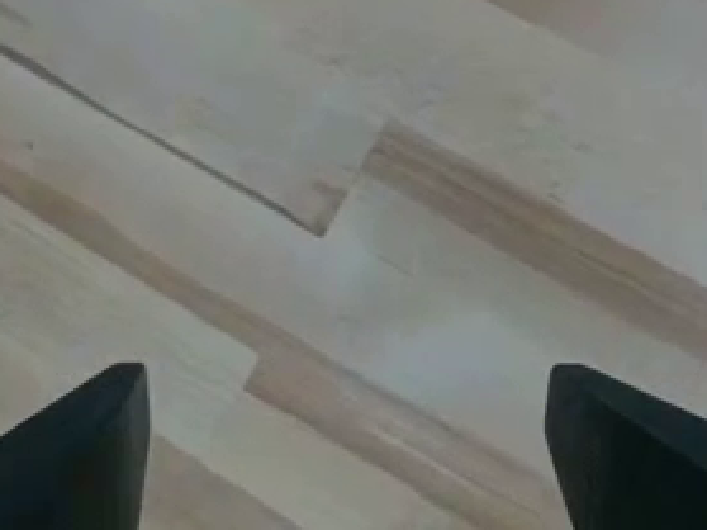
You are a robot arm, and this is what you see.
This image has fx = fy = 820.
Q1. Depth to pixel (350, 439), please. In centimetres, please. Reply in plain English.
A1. Somewhere near 27.0 cm.

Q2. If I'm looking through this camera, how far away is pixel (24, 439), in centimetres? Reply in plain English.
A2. The depth is 7.9 cm.

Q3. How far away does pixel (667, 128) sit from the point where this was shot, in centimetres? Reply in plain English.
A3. 24.7 cm from the camera.

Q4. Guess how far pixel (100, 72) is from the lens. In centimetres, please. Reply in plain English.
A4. That's 27.6 cm.

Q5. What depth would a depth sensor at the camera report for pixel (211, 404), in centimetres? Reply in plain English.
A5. Estimated at 27.8 cm.

